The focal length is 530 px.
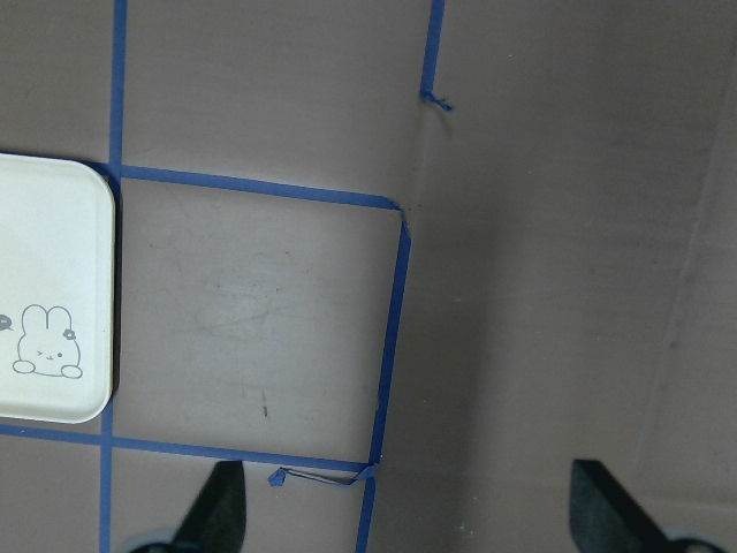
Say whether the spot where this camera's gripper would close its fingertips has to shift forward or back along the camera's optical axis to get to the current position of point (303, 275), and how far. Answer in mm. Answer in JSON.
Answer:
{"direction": "forward", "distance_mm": 288}

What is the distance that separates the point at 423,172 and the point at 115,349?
0.30 meters

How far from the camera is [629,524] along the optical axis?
0.371 feet

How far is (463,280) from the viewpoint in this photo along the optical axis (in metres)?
0.45

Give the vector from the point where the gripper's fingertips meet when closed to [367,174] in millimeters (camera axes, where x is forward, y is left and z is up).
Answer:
(273, 15, 142)

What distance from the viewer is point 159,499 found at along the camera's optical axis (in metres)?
0.49

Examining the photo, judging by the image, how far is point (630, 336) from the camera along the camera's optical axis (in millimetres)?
463

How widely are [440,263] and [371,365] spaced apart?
107 mm

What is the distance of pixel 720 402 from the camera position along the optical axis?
477 millimetres

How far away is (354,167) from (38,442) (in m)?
0.37

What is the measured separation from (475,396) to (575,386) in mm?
89

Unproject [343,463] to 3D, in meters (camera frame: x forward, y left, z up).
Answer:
(0.483, 0.025, -0.167)

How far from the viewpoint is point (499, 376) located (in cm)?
46.9

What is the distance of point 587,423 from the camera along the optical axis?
18.86 inches

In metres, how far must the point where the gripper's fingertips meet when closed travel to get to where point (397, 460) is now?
0.34

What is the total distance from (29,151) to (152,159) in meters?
0.10

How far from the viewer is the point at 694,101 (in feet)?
1.40

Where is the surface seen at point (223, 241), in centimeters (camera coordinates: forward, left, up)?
(44.2, 12.2, 3.1)

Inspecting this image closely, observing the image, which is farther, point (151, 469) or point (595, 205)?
point (151, 469)

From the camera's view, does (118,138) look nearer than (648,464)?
Yes

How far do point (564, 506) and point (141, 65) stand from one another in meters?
0.53

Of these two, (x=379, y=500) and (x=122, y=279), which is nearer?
(x=122, y=279)

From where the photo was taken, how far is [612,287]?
45.4 centimetres

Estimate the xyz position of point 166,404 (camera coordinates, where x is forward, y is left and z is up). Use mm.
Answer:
(470, 180, -111)

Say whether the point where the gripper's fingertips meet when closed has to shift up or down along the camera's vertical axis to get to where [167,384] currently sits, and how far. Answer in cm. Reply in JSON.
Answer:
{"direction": "down", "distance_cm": 3.5}
